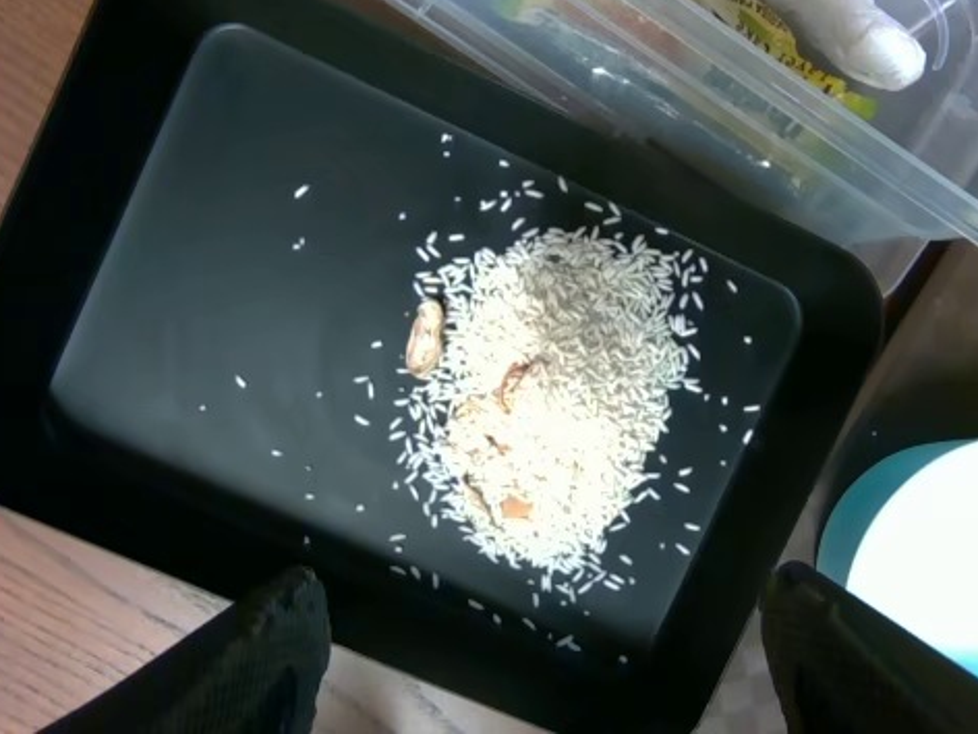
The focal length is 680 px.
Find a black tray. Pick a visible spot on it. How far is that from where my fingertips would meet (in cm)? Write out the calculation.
Where the fingertips would meet: at (533, 600), depth ≈ 9.5 cm
Black tray: at (11, 446), depth ≈ 23.1 cm
Forward = object depth - fingertip depth = 23.1 - 9.5 = 13.6 cm
Right of the fingertips ≈ -18.2 cm
Down from the fingertips ≈ -0.5 cm
Distance = sqrt(forward^2 + right^2 + down^2) = sqrt(13.6^2 + (-18.2)^2 + (-0.5)^2) = 22.7 cm
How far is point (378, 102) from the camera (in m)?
0.25
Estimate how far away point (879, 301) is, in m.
0.22
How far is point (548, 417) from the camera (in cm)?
24.8
